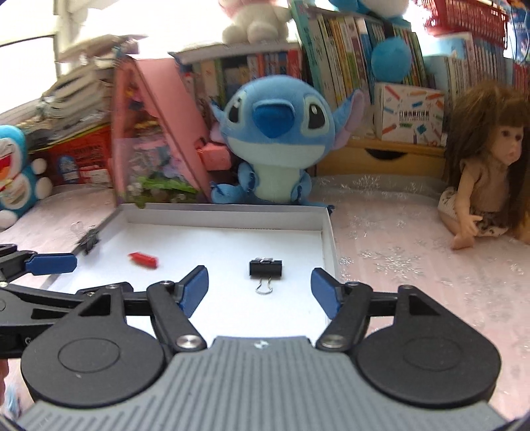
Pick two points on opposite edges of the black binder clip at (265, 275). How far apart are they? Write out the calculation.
Physical span ≈ 3.6 cm
Opposite edges: (265, 258), (265, 294)
Span in pixels = 294 − 258 = 36 px
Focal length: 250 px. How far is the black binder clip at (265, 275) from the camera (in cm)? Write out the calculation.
Depth = focal length × physical span ÷ span in pixels = 250 × 3.6 ÷ 36 = 25.0 cm
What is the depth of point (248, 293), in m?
0.229
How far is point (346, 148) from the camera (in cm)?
37.0
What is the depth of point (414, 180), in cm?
35.3
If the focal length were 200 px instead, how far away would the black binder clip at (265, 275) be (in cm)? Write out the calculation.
Depth = focal length × physical span ÷ span in pixels = 200 × 3.6 ÷ 36 = 20.0 cm
